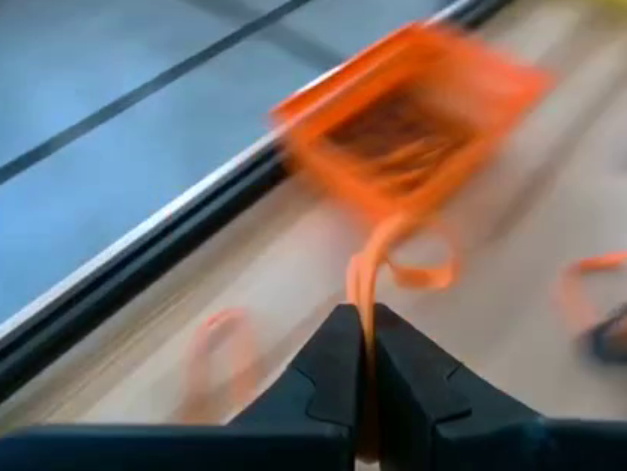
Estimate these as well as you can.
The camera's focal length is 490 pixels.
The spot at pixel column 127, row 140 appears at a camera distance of 165.4 centimeters.
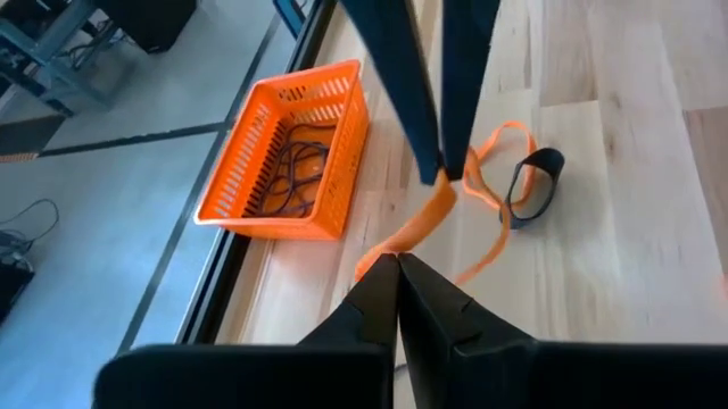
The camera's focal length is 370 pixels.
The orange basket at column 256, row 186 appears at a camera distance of 33.1 centimeters.
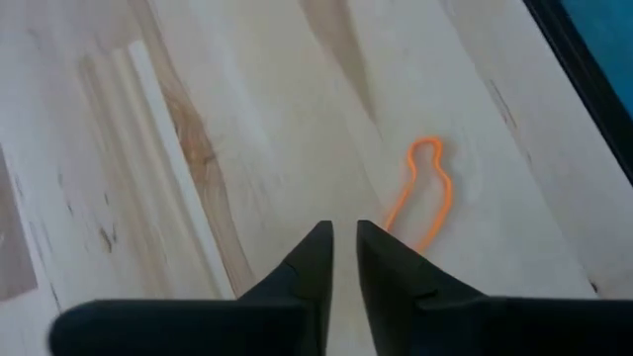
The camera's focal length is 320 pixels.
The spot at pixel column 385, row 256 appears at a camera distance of 7.7 centimeters.
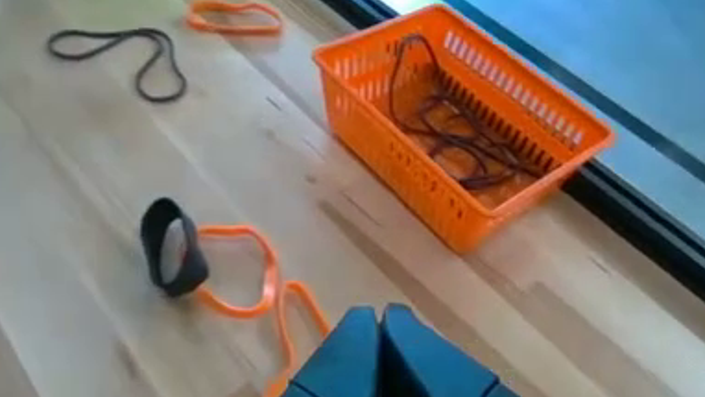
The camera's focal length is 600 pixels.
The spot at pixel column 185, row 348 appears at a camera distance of 29.1 centimeters.
